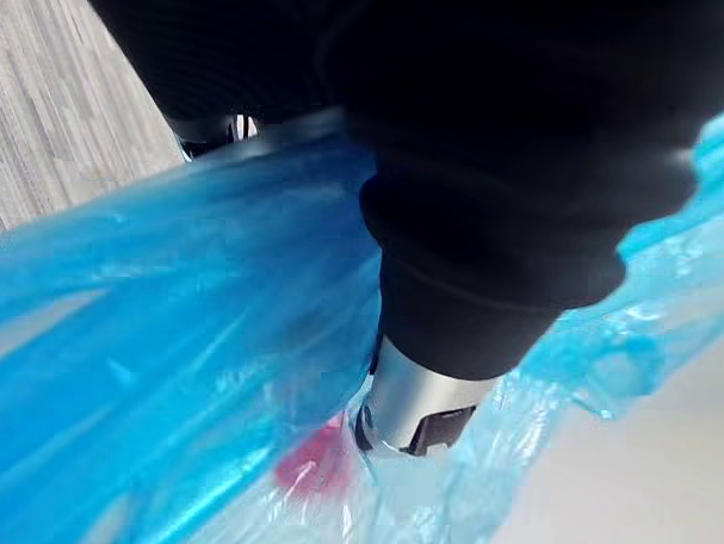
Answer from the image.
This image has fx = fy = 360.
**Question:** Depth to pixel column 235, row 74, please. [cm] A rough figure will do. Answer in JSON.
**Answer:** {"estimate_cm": 11}

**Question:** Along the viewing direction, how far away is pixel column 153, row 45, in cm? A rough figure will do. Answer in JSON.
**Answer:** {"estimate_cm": 10}

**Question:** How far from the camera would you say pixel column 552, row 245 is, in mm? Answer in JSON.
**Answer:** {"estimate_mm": 89}

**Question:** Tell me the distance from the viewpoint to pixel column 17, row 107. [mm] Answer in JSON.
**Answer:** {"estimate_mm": 794}

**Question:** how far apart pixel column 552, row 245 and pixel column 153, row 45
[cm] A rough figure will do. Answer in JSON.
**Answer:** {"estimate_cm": 12}

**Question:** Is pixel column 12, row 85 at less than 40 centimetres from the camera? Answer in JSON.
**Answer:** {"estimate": false}

